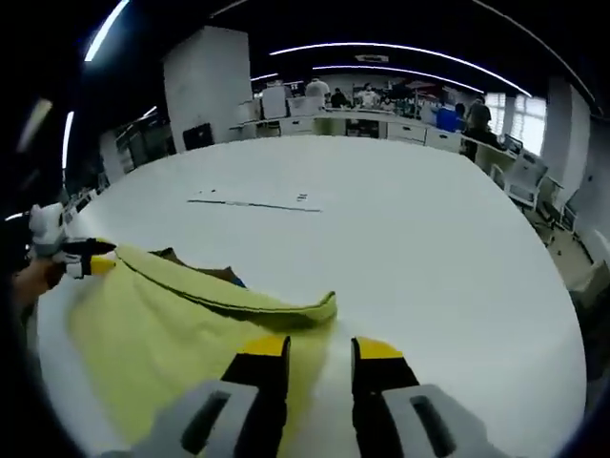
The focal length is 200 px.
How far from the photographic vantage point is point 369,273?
190mm

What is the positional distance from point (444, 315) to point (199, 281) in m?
0.23

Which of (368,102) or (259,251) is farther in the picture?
(368,102)

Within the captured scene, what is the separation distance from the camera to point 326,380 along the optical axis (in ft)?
0.38

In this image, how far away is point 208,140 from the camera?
2.08 meters

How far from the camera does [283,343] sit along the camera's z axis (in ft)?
0.31

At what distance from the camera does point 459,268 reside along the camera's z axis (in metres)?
0.18

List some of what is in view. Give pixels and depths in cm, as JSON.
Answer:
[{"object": "garment", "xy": [162, 324], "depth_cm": 13.7}]

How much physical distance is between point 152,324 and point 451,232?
373 millimetres

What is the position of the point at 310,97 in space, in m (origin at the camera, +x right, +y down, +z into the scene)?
(-0.059, -1.565, 1.738)

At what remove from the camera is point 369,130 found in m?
3.89

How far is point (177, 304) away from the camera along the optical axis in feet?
0.50

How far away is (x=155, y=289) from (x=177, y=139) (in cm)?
323.8

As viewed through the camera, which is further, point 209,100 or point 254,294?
point 209,100

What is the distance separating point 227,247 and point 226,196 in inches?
6.45

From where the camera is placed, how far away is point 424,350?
123 mm

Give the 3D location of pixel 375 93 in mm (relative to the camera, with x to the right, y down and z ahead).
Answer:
(1641, -4183, 4238)

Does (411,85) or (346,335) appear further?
(411,85)
